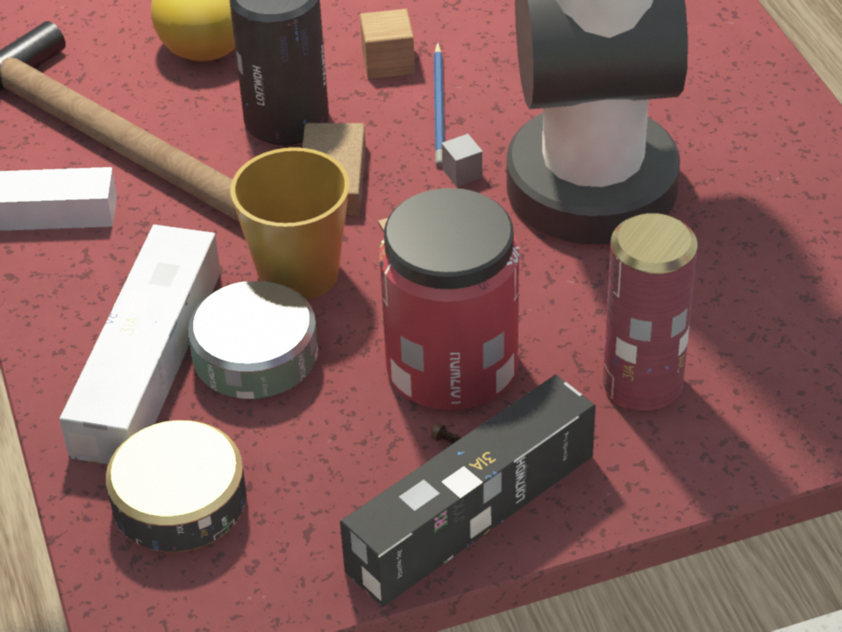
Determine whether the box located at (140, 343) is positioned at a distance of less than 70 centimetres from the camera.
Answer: No
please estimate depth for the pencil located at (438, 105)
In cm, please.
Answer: 148 centimetres
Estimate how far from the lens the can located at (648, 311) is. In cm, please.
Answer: 119 centimetres
